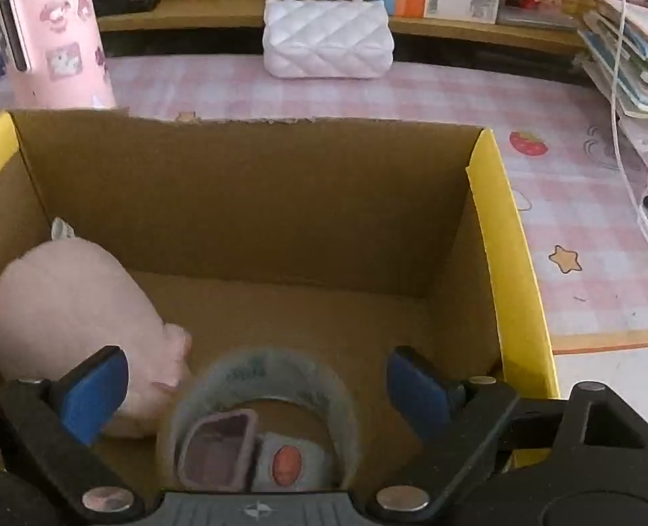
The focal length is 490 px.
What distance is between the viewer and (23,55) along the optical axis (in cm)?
29.9

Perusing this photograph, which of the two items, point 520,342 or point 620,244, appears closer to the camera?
point 520,342

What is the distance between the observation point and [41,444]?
0.064 meters

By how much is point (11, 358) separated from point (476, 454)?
20.4 cm

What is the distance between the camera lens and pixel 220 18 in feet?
1.648

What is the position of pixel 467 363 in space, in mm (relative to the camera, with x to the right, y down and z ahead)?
(59, 41, 197)

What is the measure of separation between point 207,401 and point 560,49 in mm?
543

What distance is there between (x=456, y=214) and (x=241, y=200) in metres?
0.105

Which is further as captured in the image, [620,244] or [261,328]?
[620,244]

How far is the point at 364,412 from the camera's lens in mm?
244

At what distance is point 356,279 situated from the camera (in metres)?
0.282

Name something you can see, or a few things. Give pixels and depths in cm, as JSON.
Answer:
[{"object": "white quilted purse", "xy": [326, 38], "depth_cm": 43.5}, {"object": "pink cylinder", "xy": [54, 31], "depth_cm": 30.1}, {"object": "pink plush pig", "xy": [64, 319], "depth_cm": 19.1}]

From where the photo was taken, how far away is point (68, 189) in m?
0.244

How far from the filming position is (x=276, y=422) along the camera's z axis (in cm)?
21.3

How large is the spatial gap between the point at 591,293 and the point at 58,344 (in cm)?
31.2

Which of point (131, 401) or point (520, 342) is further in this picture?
point (131, 401)

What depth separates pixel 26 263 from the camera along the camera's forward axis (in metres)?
0.204

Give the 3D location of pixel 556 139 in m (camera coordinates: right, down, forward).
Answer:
(0.219, -0.110, 0.421)
